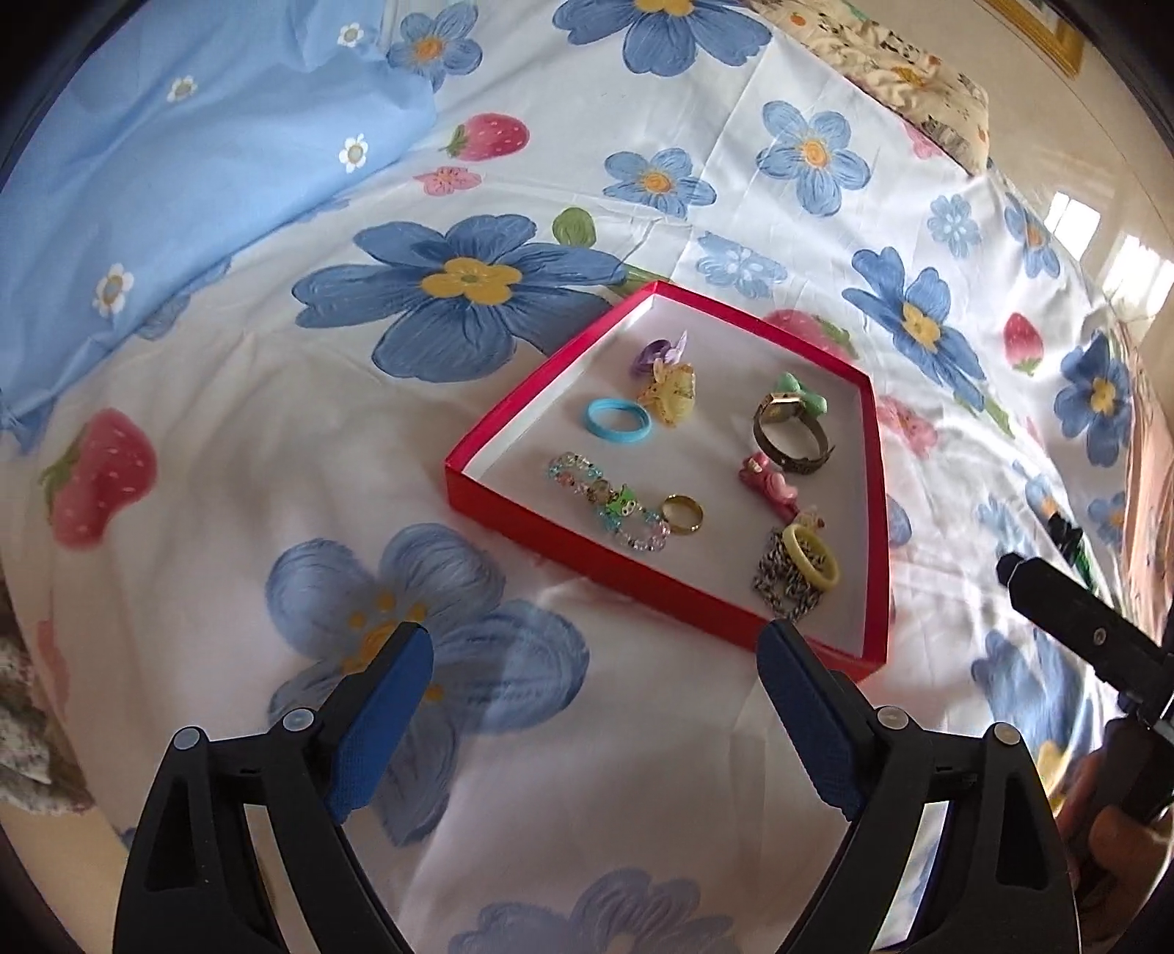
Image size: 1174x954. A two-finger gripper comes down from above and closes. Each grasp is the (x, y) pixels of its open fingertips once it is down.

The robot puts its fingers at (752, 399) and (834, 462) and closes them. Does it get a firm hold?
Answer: Yes

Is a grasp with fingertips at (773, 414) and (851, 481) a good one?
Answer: No

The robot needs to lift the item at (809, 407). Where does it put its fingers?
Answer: [[750, 392], [840, 460]]

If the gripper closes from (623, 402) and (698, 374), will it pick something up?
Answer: Yes

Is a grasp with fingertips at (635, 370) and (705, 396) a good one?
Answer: Yes

